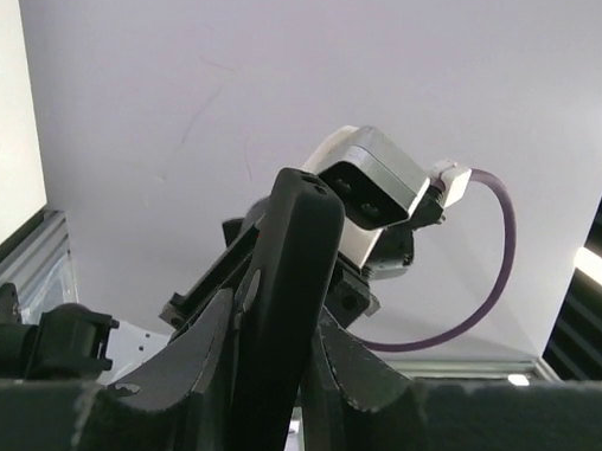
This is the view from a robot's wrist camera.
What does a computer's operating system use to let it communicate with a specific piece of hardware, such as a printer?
A device driver

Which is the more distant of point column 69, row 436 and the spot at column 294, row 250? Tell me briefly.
That's the spot at column 294, row 250.

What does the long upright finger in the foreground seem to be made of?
It seems to be made of smooth plastic or rubber.

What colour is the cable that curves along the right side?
The cable is a dull purple.

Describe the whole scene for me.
This is a close view past the gripper's fingers, with one long finger rising up the middle. Behind it is part of some robotic equipment with a boxy fitting and a curving cable. A plain, pale surface fills much of the background, with darker areas along the edges.

